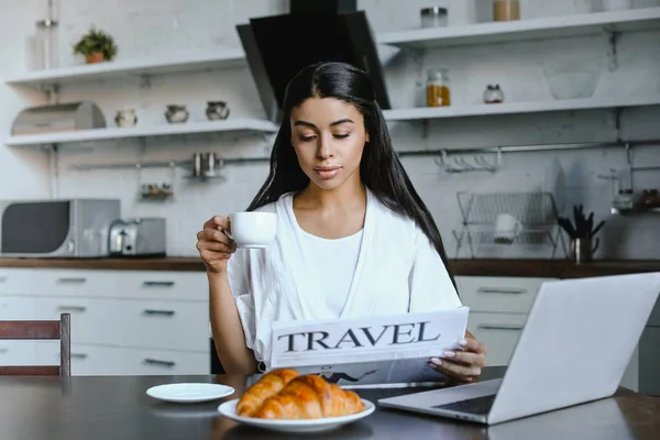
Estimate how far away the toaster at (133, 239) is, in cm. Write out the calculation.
Opposite edges: (108, 237), (165, 236)
Actual span ~ 28.9 cm
Span in pixels = sqrt((165 - 108)**2 + (237 - 236)**2) = 57 px
Focal length ~ 920 px
Depth = focal length * actual span / span in pixels = 920 * 28.9 / 57 = 466.5 cm
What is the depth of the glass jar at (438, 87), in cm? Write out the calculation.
Opposite edges: (437, 68), (438, 106)
Actual span ~ 16.8 cm
Span in pixels = sqrt((438 - 437)**2 + (106 - 68)**2) = 38 px
Depth = focal length * actual span / span in pixels = 920 * 16.8 / 38 = 406.7 cm
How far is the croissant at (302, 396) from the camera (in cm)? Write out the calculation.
Opposite edges: (253, 414), (364, 407)
Actual span ~ 14.6 cm
Span in pixels = sqrt((364 - 253)**2 + (414 - 407)**2) = 111 px
Depth = focal length * actual span / span in pixels = 920 * 14.6 / 111 = 121.0 cm
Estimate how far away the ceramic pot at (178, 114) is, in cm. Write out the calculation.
Opposite edges: (164, 114), (189, 114)
Actual span ~ 12.6 cm
Span in pixels = 189 - 164 = 25 px
Depth = focal length * actual span / span in pixels = 920 * 12.6 / 25 = 463.7 cm
